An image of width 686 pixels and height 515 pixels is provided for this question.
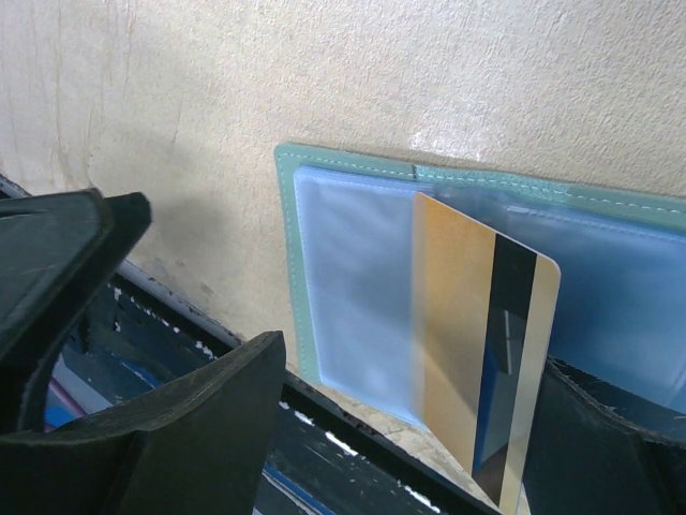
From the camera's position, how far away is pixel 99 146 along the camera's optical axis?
0.808 feet

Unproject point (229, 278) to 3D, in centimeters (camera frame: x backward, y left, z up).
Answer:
(-22.7, 5.2, -1.0)

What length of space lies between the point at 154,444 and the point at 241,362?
1.64 inches

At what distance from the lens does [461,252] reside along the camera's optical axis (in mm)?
124

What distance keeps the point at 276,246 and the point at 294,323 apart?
3.7cm

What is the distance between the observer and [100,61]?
21.5 centimetres

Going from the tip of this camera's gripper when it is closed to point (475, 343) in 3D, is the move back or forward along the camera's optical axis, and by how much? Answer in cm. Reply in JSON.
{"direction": "back", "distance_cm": 2.2}

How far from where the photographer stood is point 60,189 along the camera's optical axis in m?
0.291

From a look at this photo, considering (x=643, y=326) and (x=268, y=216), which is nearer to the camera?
(x=643, y=326)

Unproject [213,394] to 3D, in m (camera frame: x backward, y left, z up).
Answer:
(-0.094, 0.025, -0.027)

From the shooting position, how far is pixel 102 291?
308 mm

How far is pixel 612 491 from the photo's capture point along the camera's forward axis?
67mm

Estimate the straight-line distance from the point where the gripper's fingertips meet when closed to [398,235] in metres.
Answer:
0.036

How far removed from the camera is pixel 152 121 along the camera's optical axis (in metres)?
0.211

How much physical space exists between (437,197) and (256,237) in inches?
3.59

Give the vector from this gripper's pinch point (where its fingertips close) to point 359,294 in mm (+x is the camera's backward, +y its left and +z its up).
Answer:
(-27, 9, 14)

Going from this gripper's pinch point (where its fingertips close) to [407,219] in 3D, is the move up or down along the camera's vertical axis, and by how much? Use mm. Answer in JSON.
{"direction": "up", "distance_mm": 40}

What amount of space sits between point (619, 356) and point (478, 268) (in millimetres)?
50

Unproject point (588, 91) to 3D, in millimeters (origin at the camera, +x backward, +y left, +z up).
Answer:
(-105, -59, 40)

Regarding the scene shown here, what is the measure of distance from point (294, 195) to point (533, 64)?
0.095 m

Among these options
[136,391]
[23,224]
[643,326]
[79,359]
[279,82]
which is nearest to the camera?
[643,326]

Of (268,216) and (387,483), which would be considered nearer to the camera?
(268,216)

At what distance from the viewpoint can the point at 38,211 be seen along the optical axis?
13.9cm

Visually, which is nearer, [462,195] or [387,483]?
[462,195]

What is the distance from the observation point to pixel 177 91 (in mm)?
193

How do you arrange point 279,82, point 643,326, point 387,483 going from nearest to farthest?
point 643,326 < point 279,82 < point 387,483

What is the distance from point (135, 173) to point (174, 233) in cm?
3.3
